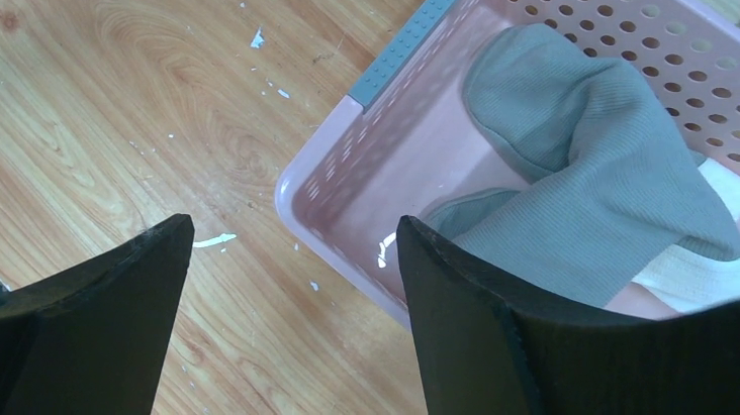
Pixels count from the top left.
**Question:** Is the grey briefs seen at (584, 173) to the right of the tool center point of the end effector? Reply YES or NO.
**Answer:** YES

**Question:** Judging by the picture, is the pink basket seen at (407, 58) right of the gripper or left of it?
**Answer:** right

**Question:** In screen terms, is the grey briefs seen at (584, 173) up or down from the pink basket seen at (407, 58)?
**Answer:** down

